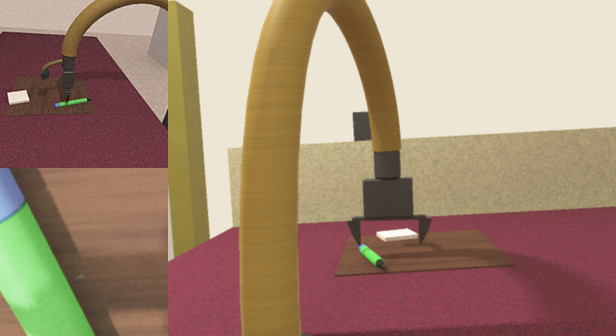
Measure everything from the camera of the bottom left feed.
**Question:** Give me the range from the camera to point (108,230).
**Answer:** 112 millimetres.

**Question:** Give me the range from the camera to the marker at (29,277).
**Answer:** 105 millimetres.

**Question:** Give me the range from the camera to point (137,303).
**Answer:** 122 millimetres.

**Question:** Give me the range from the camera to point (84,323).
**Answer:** 118 millimetres.

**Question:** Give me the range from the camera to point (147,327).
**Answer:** 126 millimetres.

